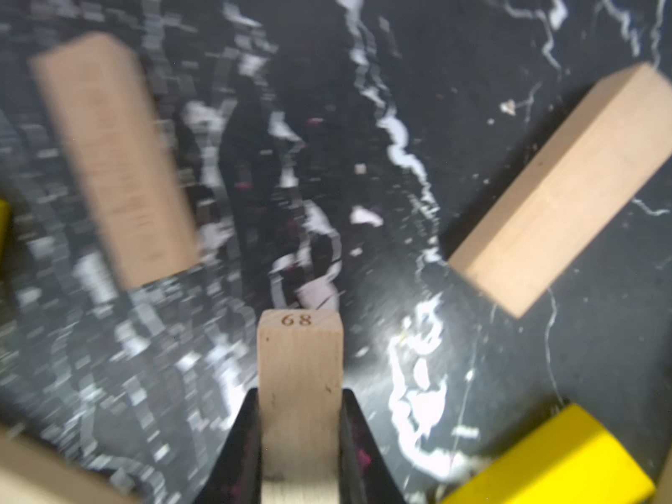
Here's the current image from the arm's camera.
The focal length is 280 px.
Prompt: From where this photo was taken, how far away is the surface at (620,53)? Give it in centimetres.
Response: In this image, the depth of the surface at (620,53) is roughly 10.4 cm.

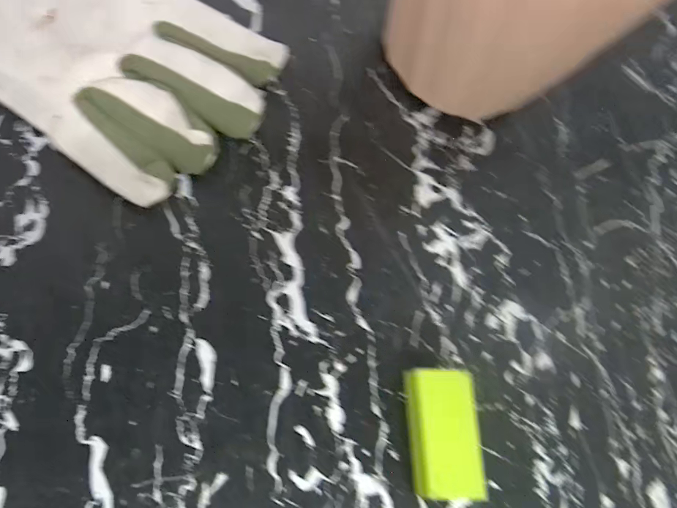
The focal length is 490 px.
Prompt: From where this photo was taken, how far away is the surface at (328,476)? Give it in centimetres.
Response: In this image, the depth of the surface at (328,476) is roughly 25.8 cm.

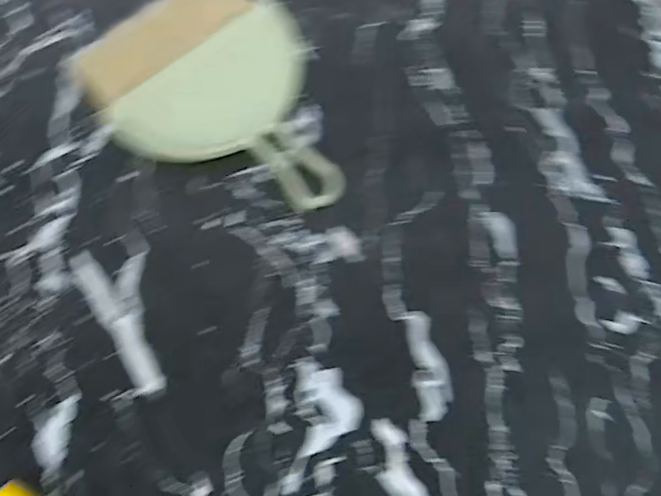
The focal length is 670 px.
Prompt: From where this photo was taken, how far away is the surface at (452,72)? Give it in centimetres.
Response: In this image, the depth of the surface at (452,72) is roughly 40.8 cm.

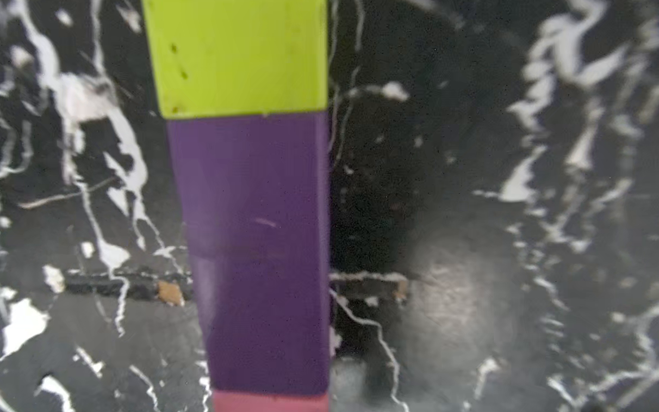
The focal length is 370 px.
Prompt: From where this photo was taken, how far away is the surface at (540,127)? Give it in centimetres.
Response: In this image, the depth of the surface at (540,127) is roughly 7.9 cm.

